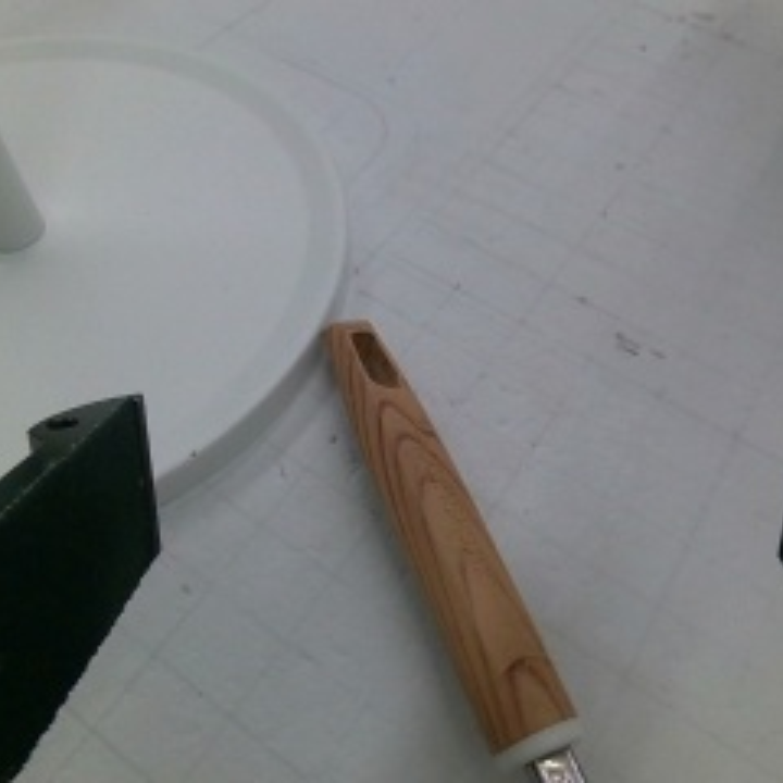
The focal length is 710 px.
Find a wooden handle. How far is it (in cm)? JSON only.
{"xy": [510, 680], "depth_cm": 14.5}
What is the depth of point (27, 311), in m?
0.20
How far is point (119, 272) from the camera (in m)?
0.21
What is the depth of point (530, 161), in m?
0.26
